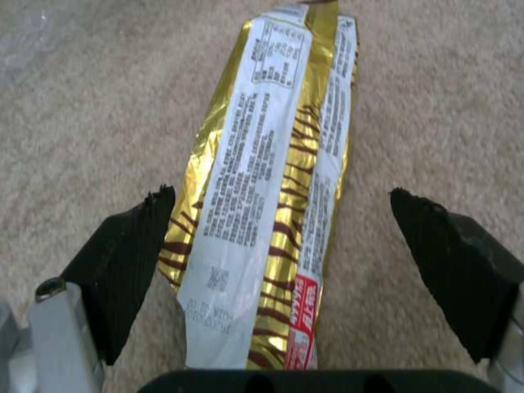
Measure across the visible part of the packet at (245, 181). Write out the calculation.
Actual size: about 5.3 cm
Edge pixels: (185, 172), (307, 191)
Apparent size = sqrt((307 - 185)^2 + (191 - 172)^2) = 123 px
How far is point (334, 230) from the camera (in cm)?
12.4
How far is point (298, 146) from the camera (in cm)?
11.8
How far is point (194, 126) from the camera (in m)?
0.16
